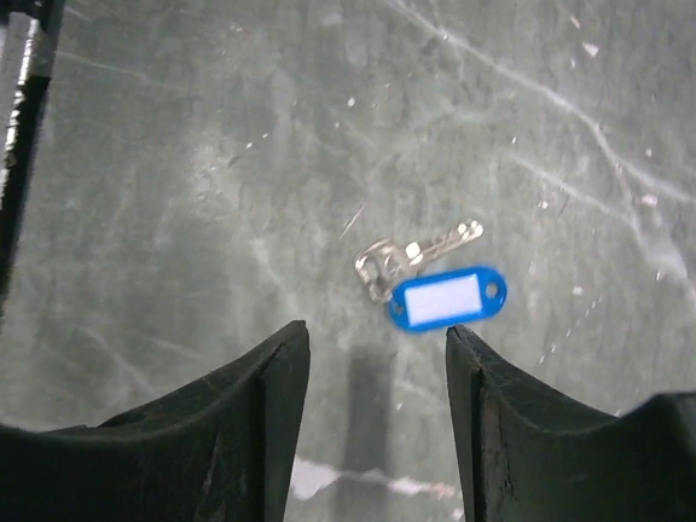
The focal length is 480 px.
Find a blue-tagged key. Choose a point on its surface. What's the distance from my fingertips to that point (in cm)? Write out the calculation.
Where the fingertips would meet: at (385, 328), depth ~ 14.9 cm
Blue-tagged key: at (447, 299), depth ~ 19.3 cm
Forward = object depth - fingertip depth = 19.3 - 14.9 = 4.4 cm
Right of the fingertips ~ 2.4 cm
Down from the fingertips ~ -0.7 cm
Straight-line distance = sqrt(forward**2 + right**2 + down**2) = sqrt(4.4**2 + 2.4**2 + (-0.7)**2) = 5.1 cm
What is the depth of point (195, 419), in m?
0.075
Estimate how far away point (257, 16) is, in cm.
19.0
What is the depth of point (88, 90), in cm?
18.7
